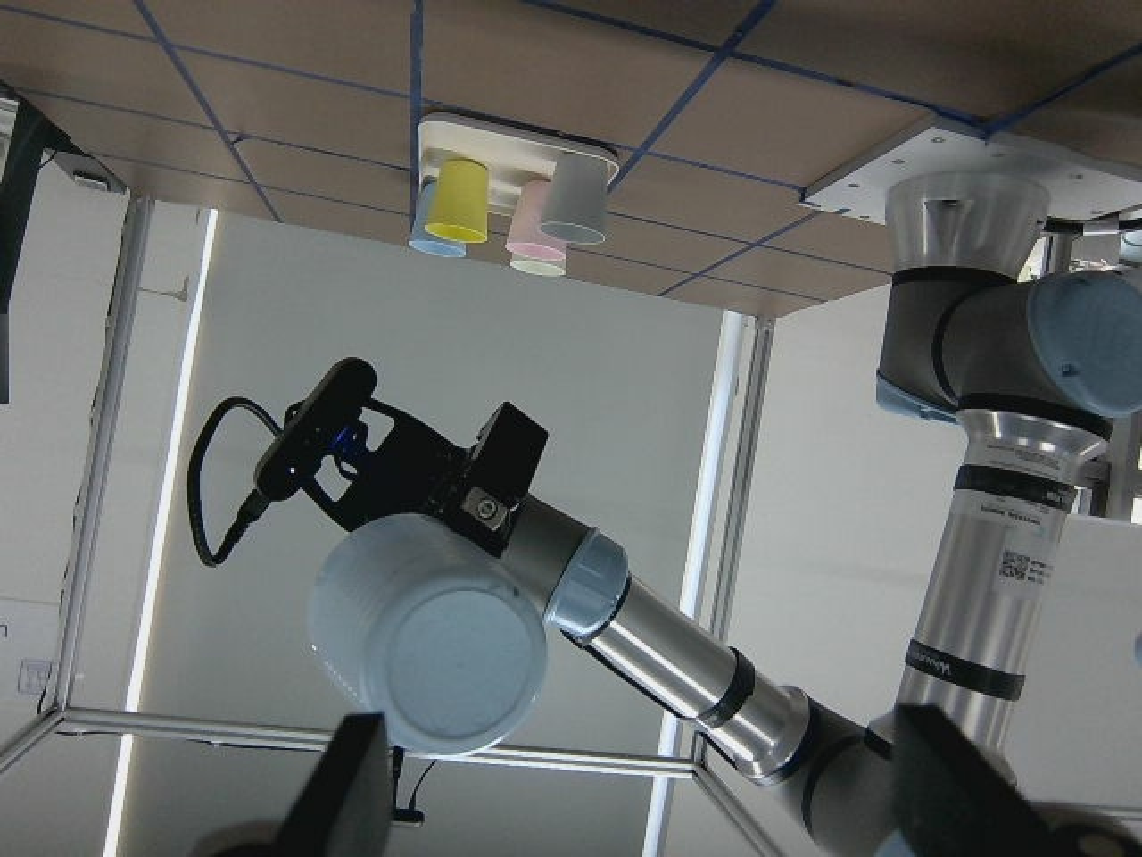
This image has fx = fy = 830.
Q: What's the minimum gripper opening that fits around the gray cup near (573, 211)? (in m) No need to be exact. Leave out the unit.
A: 0.06
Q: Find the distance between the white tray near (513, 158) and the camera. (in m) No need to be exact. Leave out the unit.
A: 0.95
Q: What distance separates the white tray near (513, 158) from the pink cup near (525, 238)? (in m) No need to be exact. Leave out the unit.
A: 0.10
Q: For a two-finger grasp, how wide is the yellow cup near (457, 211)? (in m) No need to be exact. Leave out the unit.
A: 0.06
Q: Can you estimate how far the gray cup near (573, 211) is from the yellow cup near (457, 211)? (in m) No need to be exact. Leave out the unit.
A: 0.17
